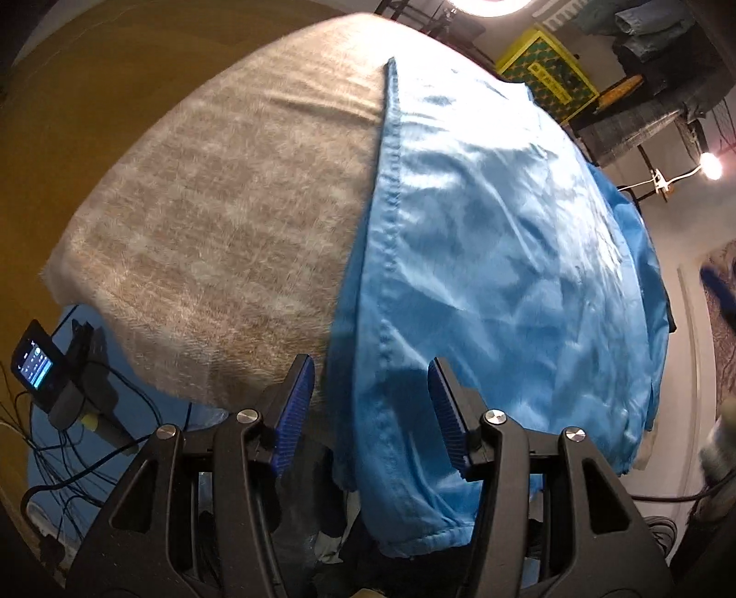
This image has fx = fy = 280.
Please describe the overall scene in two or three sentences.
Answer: A wide-angle view shows a surface covered in fuzzy beige material, with shiny blue fabric draped across its right side. Two black gripper jaws with blue ridged pads extend from the bottom edge, and a small device with a lit screen sits among cables at the lower left. A yellow and green box, a pile of dark fabric and bright lights are visible in the background.
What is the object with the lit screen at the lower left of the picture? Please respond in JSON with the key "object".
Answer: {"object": "small black electronic device with a lit screen"}
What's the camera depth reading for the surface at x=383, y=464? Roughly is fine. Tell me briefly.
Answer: Roughly 11 cm.
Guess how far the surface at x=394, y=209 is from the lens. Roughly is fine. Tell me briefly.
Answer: 17 cm.
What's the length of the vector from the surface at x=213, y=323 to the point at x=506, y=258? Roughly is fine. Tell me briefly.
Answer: Just about 19 cm.
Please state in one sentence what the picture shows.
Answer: The picture shows a blue piece of fabric lying over a fuzzy beige-covered surface, with two black gripper jaws in the foreground.
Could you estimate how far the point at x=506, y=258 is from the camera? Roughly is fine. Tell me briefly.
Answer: 19 cm.
